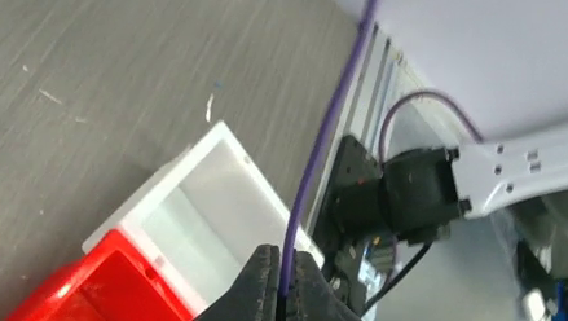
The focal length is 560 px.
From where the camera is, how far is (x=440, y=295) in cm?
72.2

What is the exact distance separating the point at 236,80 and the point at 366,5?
0.970 ft

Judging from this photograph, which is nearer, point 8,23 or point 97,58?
point 8,23

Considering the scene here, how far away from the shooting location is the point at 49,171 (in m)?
0.39

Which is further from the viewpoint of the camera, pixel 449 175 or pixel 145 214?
pixel 449 175

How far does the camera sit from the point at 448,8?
2.428ft

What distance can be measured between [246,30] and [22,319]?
1.258 ft

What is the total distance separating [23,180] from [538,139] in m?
0.41

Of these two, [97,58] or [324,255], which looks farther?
[324,255]

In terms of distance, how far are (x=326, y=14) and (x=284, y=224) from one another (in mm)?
363

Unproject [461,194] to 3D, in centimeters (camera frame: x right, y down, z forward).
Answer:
(15.7, 3.1, 49.3)

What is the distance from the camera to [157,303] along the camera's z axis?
0.34 meters

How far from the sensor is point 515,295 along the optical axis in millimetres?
889

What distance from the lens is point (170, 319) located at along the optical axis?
1.127 feet

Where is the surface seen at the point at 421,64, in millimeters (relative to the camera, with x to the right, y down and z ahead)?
(200, -140, 819)

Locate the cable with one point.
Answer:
(339, 96)

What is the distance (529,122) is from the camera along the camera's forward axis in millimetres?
845

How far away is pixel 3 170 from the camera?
367mm
